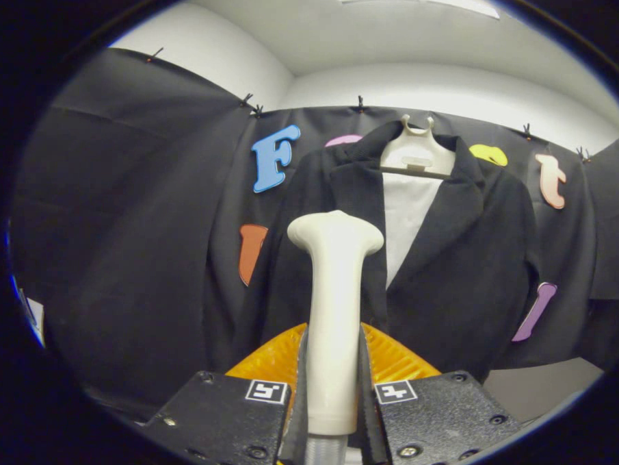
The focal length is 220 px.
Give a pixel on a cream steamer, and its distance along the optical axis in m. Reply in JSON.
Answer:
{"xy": [334, 316], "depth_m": 0.117}

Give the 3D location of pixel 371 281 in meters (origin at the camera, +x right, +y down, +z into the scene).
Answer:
(0.071, 0.066, 0.246)

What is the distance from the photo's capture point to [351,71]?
1.451 metres

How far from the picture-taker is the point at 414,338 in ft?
0.709

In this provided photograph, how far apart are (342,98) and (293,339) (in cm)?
182.2

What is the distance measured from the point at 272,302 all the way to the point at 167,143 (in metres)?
0.805

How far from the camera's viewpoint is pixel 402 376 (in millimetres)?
70

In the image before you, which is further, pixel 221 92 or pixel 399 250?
pixel 221 92

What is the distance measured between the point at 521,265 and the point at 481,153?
2.302ft

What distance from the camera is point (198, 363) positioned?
803 mm

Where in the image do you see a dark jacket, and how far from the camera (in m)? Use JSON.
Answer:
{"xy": [441, 260], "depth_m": 0.226}

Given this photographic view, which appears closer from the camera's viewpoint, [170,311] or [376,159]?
[376,159]

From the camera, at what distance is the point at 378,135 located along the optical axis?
324mm

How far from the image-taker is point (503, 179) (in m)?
0.235

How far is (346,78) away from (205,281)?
2.036 m

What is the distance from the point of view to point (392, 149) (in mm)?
319

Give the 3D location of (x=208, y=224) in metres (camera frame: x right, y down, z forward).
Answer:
(-0.455, -0.043, 0.919)

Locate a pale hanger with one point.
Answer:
[417, 155]

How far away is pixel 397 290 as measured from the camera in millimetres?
236

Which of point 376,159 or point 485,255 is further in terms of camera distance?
point 376,159
